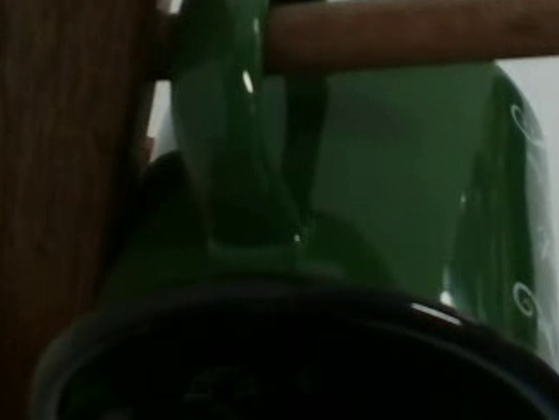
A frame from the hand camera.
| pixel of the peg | [425, 26] |
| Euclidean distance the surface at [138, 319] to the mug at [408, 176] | 4.6 cm |
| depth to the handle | 13.9 cm |
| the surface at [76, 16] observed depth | 13.6 cm |
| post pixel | [66, 19] |
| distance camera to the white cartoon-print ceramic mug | No white cartoon-print ceramic mug in this image |
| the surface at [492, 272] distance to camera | 15.7 cm |
